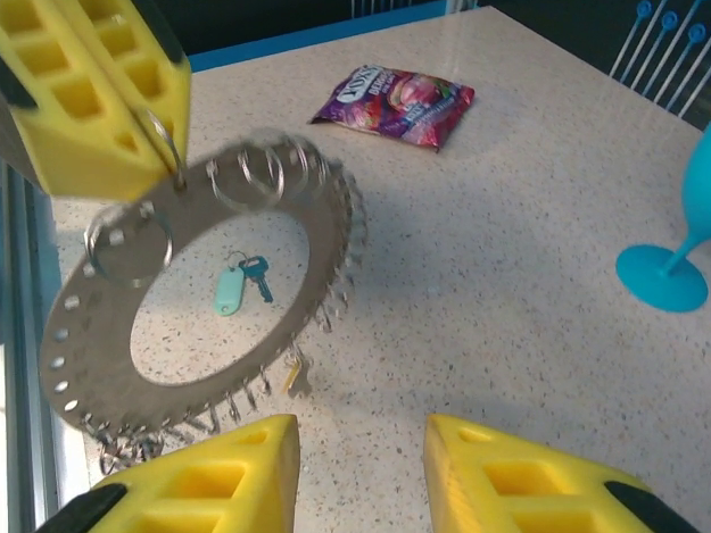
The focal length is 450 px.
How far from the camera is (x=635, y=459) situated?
0.29 meters

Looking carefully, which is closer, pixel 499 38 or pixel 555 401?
pixel 555 401

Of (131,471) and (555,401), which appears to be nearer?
(131,471)

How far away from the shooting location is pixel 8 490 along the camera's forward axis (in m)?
0.28

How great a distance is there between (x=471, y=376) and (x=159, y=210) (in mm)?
265

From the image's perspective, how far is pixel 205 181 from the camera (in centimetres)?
13.3

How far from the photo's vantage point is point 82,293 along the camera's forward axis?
130 mm

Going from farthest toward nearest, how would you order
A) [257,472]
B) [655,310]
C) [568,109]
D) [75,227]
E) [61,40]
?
[568,109], [75,227], [655,310], [61,40], [257,472]

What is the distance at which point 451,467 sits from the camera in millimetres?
70

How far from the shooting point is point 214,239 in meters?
0.41

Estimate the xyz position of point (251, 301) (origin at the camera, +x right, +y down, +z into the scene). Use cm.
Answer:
(-8.6, 2.9, 37.0)

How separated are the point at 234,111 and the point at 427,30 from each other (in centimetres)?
34.9

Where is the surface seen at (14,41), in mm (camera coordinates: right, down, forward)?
(-85, -56, 110)

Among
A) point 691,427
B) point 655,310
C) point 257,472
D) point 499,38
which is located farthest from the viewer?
point 499,38

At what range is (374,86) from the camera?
0.52 meters

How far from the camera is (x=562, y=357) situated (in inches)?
13.37

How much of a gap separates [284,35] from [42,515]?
66.9 centimetres

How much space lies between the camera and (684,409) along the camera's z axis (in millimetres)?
314

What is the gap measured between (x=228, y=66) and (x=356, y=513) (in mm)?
581

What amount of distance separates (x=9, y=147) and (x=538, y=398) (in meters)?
0.33

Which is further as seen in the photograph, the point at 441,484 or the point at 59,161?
the point at 59,161

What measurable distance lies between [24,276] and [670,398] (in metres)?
0.54

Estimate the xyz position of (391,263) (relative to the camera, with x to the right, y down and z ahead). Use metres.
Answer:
(0.032, -0.003, 0.398)
